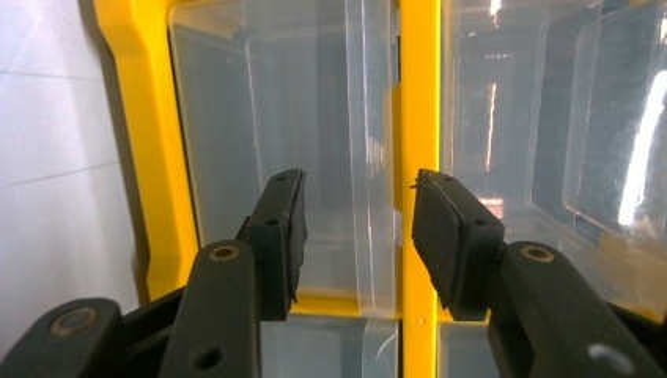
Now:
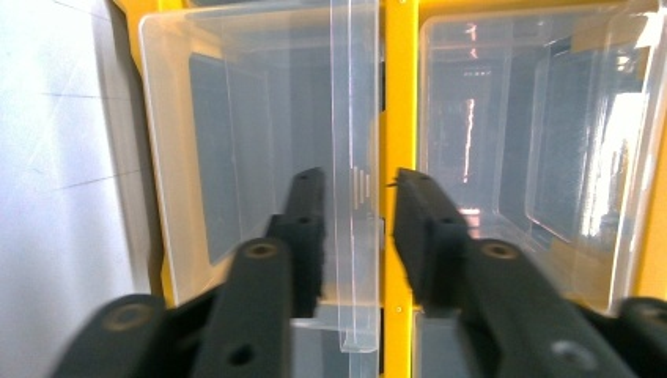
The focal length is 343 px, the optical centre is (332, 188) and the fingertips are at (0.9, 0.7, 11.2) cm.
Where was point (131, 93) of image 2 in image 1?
[104, 73]
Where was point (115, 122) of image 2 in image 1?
[84, 106]
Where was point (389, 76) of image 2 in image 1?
[404, 50]
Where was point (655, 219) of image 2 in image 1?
out of view
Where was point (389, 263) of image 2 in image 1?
[408, 263]
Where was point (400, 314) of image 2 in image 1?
[420, 326]
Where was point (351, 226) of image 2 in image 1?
[368, 225]
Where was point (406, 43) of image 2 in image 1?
[428, 8]
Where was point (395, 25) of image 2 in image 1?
out of view
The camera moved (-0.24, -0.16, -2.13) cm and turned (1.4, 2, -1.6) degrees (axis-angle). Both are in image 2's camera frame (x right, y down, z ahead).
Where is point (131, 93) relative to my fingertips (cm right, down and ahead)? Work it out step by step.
In image 1: (104, 73)
Lens distortion: small
Without the rotation = (104, 73) rotated by (-1.4, -2, 1.6) degrees = (92, 73)
Shift in x = 92 − 131 = -39 px
Pixels from centre = 92 − 332 = -240 px
Depth = (focal length × move right − pixels from centre × move ahead) ÷ shift = (343 × (-0.24) − (-240) × (-2.13)) ÷ (-39) = (-82.32 − 511.2) ÷ (-39) = -593.52 ÷ (-39) = 15.2 cm
Right of the camera = (x − centre x) × depth ÷ focal length = (131 − 332) × 15.2 ÷ 343 = -8.9 cm
Down from the camera = (y − centre y) × depth ÷ focal length = (93 − 188) × 15.2 ÷ 343 = -4.2 cm
From the fingertips = (right, down, depth) − fingertips = (-8.9, -4.2, 15.2) − (0.9, 0.7, 11.2) = (-9.8, -4.9, 4.0) cm
Between the fingers? no
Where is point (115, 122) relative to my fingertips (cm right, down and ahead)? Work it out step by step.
In image 1: (84, 106)
Lens distortion: small
Without the rotation = (84, 106) rotated by (-1.4, -2, 1.6) degrees = (69, 106)
Shift in x = 69 − 115 = -46 px
Pixels from centre = 69 − 332 = -263 px
Depth = (focal length × move right − pixels from centre × move ahead) ÷ shift = (343 × (-0.24) − (-263) × (-2.13)) ÷ (-46) = (-82.32 − 560.19) ÷ (-46) = -642.51 ÷ (-46) = 14.0 cm
Right of the camera = (x − centre x) × depth ÷ focal length = (115 − 332) × 14.0 ÷ 343 = -8.9 cm
Down from the camera = (y − centre y) × depth ÷ focal length = (122 − 188) × 14.0 ÷ 343 = -2.7 cm
From the fingertips = (right, down, depth) − fingertips = (-8.9, -2.7, 14.0) − (0.9, 0.7, 11.2) = (-9.8, -3.4, 2.8) cm
Between the fingers? no
